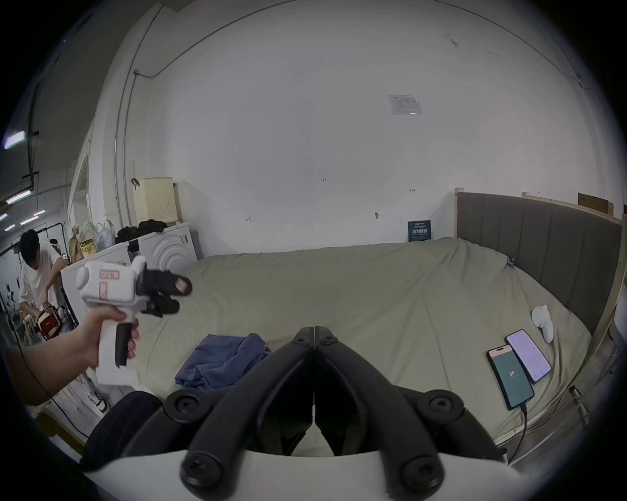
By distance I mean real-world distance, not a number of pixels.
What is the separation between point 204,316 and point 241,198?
1.07 metres

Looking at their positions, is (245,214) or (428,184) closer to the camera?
(428,184)

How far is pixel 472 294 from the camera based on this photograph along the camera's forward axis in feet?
1.46

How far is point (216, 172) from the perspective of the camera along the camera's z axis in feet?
4.50

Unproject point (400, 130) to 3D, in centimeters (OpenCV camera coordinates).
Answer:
(59.9, -82.7, 101.1)

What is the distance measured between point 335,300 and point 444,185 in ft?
3.77

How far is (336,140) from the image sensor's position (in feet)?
3.69

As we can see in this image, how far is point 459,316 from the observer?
38.8cm

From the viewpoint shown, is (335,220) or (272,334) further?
(335,220)

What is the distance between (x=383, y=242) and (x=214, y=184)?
147.7 centimetres

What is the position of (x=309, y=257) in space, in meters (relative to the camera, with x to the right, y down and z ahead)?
(-0.027, 0.040, 1.104)

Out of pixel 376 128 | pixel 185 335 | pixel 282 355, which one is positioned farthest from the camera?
pixel 376 128

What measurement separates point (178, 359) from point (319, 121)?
148.6 cm

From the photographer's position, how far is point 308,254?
3.842 feet

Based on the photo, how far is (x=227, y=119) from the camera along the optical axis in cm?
121.1

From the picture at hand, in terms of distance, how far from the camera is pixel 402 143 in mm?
1040

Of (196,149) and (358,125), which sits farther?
(196,149)

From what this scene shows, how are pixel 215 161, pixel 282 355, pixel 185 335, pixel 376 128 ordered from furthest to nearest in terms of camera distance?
pixel 215 161 → pixel 376 128 → pixel 185 335 → pixel 282 355

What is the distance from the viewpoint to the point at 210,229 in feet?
5.08

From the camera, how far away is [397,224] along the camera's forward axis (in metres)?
1.21

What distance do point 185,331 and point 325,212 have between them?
1.10 meters

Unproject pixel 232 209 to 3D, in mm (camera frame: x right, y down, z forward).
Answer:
(-679, -349, 1438)

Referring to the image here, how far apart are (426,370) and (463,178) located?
1.34 m
